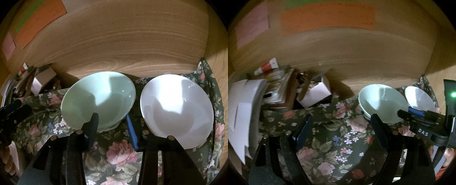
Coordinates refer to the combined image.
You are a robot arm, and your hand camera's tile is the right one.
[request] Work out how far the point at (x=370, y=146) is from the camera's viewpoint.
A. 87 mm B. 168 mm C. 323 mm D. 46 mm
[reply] B
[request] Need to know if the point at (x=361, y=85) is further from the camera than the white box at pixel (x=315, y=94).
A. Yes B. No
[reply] A
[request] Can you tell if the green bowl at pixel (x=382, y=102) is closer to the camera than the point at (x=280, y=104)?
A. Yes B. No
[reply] B
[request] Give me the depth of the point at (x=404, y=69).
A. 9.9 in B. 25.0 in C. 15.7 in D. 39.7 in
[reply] A
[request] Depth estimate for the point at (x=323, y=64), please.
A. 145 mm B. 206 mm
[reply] B
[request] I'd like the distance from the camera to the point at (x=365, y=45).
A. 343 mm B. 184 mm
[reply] B
